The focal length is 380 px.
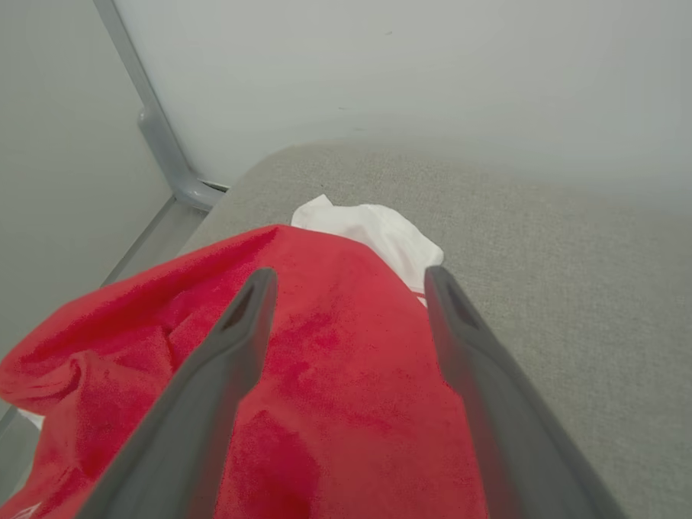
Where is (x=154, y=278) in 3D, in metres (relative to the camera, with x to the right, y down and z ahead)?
(-0.118, 0.012, 0.233)

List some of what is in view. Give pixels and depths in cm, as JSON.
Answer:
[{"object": "back wall", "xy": [489, 65], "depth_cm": 39.2}, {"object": "grey metal post", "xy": [154, 133], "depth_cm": 65.2}]

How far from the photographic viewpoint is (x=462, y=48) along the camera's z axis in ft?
1.285

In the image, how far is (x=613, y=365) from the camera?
228 millimetres

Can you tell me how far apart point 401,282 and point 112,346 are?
0.178m

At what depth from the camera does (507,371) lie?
70 mm

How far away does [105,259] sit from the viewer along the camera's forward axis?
627 millimetres

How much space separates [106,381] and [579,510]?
19.3 centimetres

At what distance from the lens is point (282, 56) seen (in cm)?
48.9

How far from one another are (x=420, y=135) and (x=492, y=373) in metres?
0.468

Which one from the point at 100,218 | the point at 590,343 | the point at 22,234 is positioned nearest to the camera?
the point at 590,343

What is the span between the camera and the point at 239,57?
51.7 cm

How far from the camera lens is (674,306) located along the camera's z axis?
25.4 cm

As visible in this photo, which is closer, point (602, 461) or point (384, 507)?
point (384, 507)

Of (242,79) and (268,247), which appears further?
(242,79)

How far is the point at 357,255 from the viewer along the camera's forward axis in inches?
9.35

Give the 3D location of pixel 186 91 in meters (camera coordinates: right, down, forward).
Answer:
(-0.260, -0.274, 0.608)

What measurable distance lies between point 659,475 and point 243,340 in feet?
0.795
